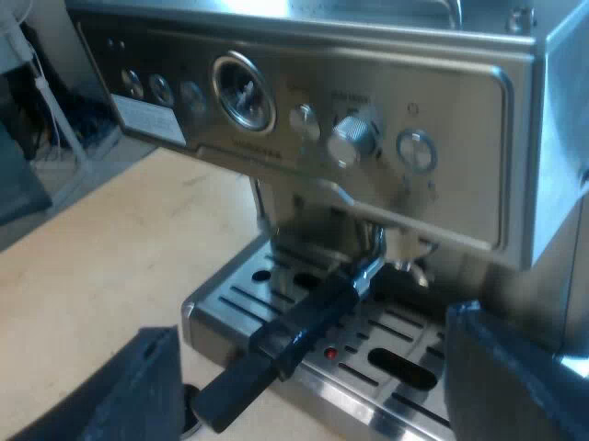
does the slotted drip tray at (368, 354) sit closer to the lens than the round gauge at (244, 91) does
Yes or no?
No.
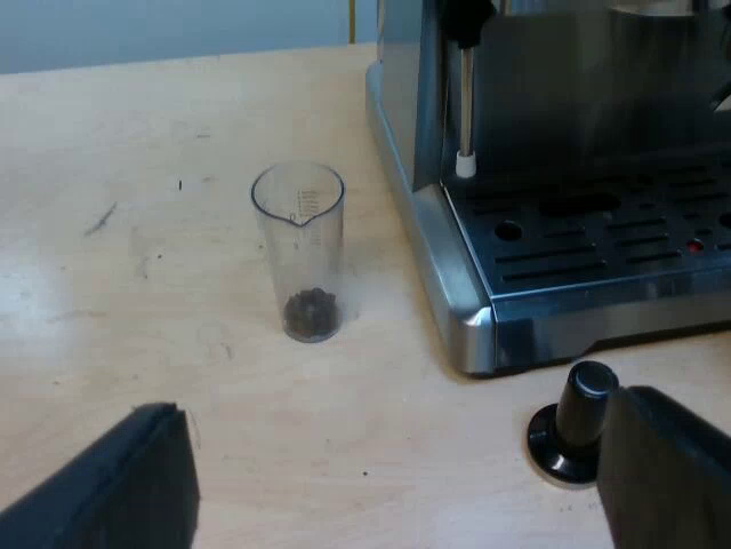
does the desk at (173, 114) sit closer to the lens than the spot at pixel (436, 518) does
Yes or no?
No.
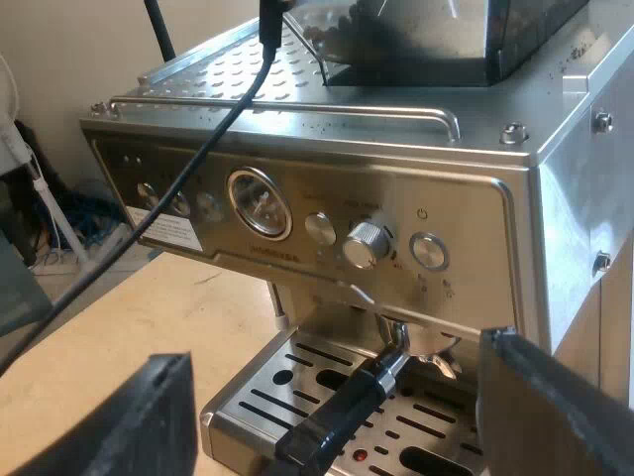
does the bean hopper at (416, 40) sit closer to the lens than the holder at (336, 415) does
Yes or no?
Yes.
